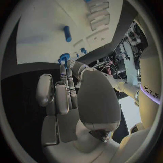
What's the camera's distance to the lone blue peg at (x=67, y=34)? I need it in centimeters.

9.3 cm

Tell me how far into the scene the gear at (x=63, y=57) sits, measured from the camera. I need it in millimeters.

245 mm

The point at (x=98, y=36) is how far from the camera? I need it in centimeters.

17.1 cm

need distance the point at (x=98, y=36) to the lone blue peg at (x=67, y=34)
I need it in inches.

6.4 in

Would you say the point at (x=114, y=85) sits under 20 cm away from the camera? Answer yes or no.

No

